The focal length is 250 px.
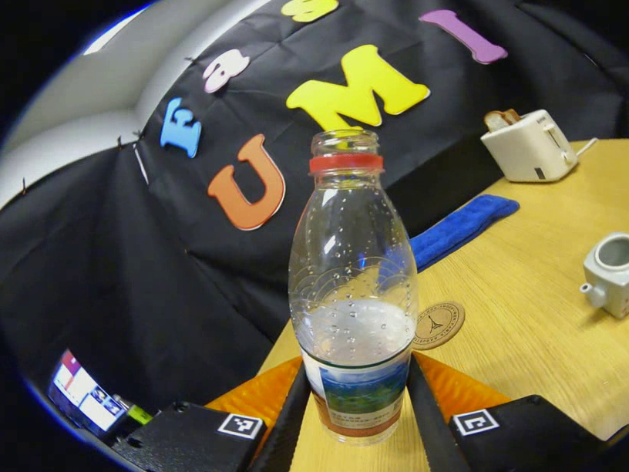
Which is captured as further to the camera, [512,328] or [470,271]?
[470,271]

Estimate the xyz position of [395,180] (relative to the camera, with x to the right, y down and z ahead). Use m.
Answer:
(0.205, -0.166, 0.600)

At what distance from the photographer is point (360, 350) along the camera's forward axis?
0.296 ft

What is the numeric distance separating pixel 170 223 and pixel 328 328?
1049 mm

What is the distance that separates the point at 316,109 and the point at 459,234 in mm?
540

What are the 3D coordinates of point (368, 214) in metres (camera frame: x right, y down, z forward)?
(0.021, -0.010, 0.096)

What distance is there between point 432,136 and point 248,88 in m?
0.621

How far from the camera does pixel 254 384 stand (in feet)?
0.342

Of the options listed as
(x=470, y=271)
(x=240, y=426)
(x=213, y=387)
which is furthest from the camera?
(x=213, y=387)

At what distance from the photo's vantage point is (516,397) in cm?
10.9

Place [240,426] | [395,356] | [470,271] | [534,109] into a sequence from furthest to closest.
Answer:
[534,109] → [470,271] → [395,356] → [240,426]

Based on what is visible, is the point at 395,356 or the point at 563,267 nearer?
the point at 395,356

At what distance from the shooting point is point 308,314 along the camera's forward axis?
0.099 meters

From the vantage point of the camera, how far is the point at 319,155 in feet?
0.335

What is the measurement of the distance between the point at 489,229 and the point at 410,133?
1.157 ft

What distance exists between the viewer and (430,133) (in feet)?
1.802

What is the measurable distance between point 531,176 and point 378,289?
600 millimetres

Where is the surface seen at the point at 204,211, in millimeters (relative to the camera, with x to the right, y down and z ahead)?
(-408, -106, 845)

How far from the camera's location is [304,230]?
0.341 ft

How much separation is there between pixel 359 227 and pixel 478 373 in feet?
0.728

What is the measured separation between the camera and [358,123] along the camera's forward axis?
23.67 inches

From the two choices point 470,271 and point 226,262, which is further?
point 226,262

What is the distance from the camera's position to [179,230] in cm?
89.2
